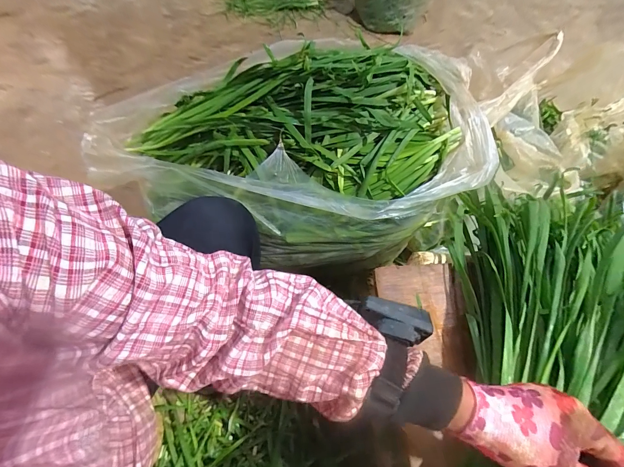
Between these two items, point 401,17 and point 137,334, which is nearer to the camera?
point 137,334

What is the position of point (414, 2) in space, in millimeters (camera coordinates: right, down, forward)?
(535, -1208, 1573)

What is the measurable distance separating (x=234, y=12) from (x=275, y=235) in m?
2.323

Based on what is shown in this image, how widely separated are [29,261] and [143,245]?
0.054 metres

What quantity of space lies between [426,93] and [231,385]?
491 millimetres

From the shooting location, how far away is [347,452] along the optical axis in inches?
21.94

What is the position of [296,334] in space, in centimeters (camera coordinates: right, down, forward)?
(-1.3, 8.3, 24.9)

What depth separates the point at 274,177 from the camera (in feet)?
1.619

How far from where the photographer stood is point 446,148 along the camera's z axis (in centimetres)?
46.7

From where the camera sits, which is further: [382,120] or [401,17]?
[401,17]

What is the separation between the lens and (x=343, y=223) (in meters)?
0.476

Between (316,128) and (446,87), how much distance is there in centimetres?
22.8

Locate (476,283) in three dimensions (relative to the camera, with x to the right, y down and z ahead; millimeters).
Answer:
(232, 71, 425)

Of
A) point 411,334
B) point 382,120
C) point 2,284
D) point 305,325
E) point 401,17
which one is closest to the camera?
point 2,284

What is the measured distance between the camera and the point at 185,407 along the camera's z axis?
2.145 ft

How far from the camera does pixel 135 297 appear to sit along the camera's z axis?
0.184 m

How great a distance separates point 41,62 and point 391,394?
2.133 m

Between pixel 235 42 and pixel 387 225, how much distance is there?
1639 mm

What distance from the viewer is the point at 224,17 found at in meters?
2.234

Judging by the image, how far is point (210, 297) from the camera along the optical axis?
222 millimetres

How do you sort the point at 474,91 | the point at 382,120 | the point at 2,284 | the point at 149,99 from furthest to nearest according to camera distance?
1. the point at 474,91
2. the point at 149,99
3. the point at 382,120
4. the point at 2,284

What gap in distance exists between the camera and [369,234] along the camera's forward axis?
487mm

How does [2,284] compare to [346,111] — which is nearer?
[2,284]
